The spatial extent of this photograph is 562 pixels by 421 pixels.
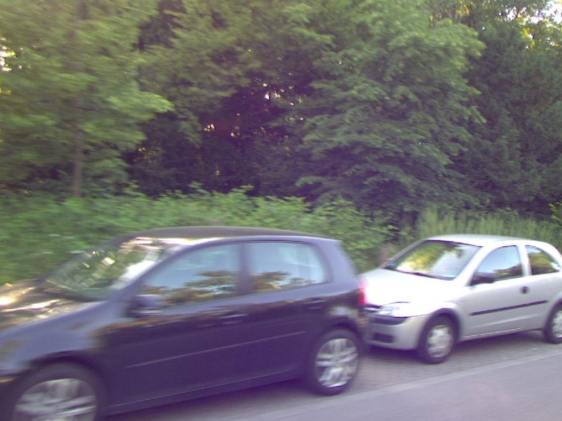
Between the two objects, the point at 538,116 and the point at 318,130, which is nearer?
the point at 318,130

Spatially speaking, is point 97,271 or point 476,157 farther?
point 476,157

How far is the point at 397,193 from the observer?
52.9 feet

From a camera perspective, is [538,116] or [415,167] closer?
[415,167]

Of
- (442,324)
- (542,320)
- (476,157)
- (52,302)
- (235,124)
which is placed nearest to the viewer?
(52,302)

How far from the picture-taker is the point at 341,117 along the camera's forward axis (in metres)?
16.6

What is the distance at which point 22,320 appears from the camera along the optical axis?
4.47m

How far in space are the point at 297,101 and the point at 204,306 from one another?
1560 centimetres

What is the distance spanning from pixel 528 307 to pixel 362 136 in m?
7.69

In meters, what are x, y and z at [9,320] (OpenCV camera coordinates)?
(-1.85, 0.73, 4.50)

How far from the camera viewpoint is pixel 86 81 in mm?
12467

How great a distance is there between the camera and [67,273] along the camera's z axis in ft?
18.4

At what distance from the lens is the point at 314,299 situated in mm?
5803

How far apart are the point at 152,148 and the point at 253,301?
16.6 metres

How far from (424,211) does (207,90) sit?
6.97 m

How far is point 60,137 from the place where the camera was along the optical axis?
13.2 meters

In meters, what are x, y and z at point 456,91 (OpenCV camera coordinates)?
(4.44, -2.89, 15.92)

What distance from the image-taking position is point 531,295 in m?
8.17

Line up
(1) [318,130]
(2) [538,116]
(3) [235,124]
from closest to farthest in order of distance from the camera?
(1) [318,130]
(2) [538,116]
(3) [235,124]

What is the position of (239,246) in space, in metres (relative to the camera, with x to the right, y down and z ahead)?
(-0.35, 0.29, 5.43)

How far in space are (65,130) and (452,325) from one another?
8.97m

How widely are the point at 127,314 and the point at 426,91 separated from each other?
12.8 metres

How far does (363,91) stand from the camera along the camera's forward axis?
15091mm
